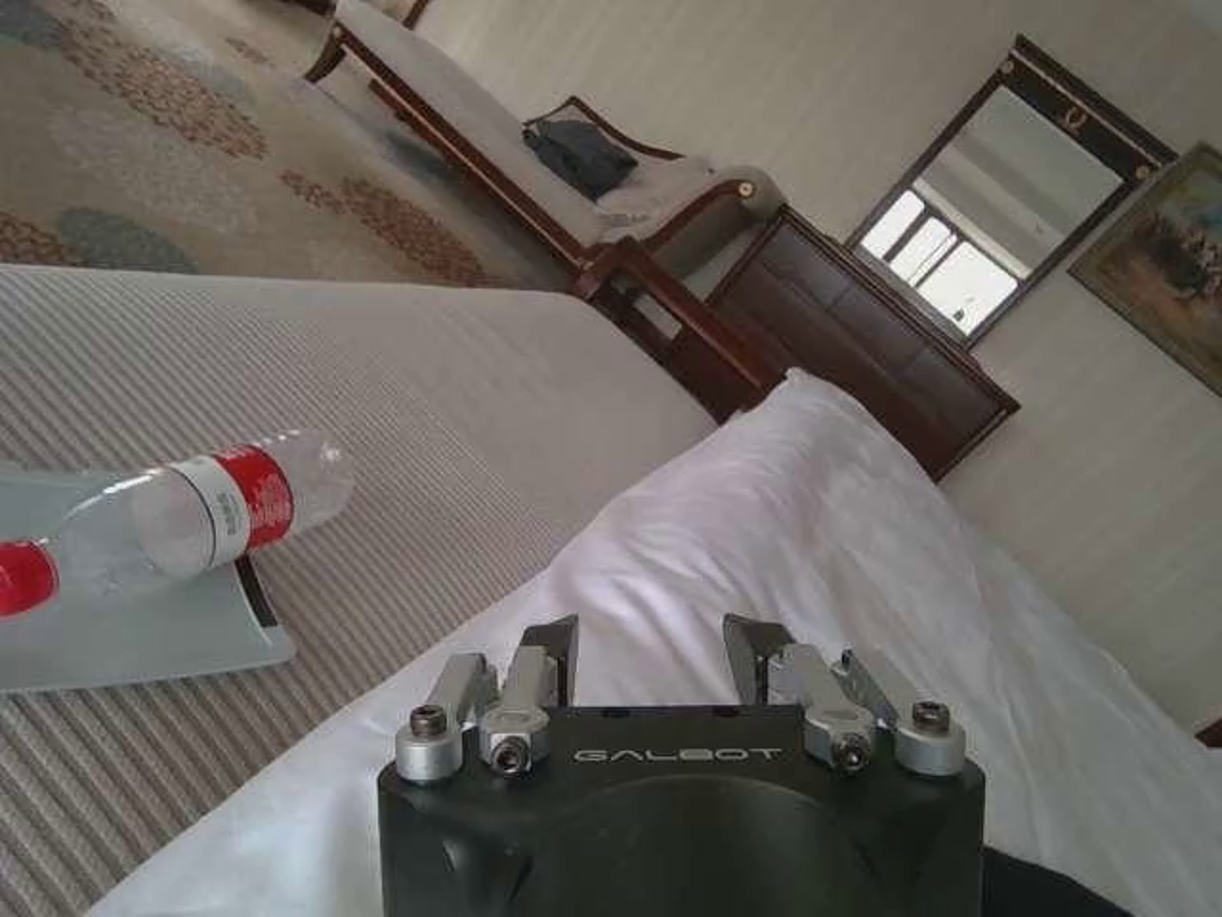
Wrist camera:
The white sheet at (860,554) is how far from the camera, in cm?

Looks like 76.2 cm.

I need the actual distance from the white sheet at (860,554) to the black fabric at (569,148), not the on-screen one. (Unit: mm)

About 2639 mm apart.

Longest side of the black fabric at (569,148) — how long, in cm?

It's 41.8 cm long.

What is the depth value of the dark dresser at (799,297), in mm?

It's about 2904 mm away.

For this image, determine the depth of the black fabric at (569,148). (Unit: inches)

I'd estimate 117.4 in.

